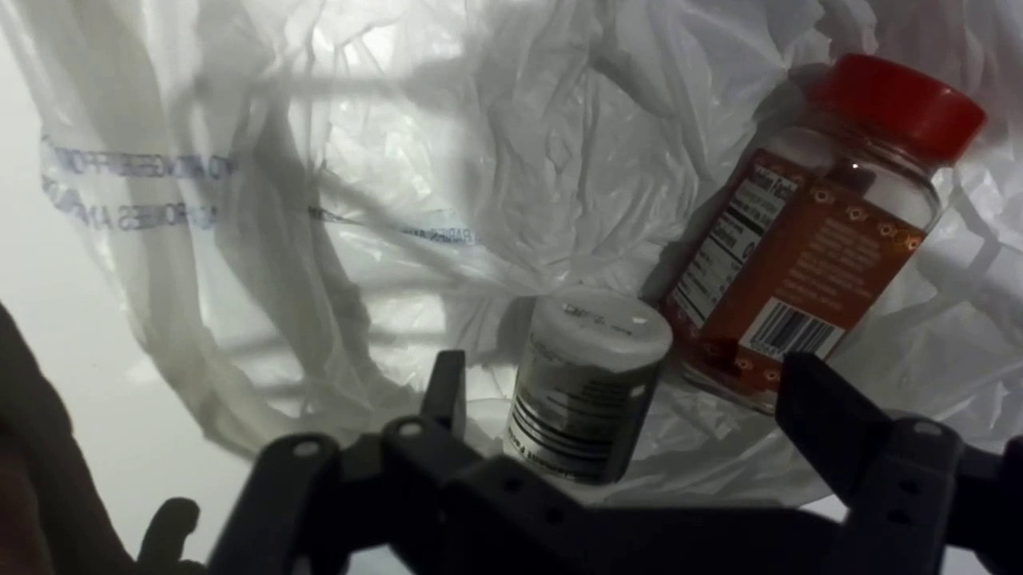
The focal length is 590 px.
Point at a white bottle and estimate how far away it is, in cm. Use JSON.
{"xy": [598, 342], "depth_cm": 17.7}
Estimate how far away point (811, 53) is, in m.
0.182
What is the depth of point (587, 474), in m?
0.196
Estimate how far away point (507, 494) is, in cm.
8.9
